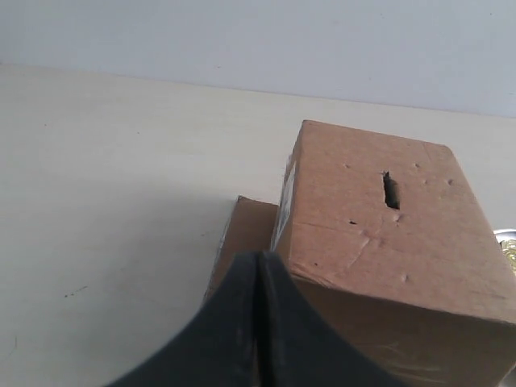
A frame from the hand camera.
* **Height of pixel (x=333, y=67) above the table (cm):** 5.5
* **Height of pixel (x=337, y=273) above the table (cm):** 10.8
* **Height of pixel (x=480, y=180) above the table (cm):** 0.0
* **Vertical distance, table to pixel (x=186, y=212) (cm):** 0.0
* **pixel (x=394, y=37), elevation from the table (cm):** 11.3
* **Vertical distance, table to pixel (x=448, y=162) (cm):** 10.7
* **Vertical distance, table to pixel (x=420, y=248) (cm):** 10.7
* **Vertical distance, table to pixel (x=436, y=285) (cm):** 10.8
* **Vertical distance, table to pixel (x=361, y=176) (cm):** 10.7
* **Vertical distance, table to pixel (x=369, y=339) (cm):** 7.4
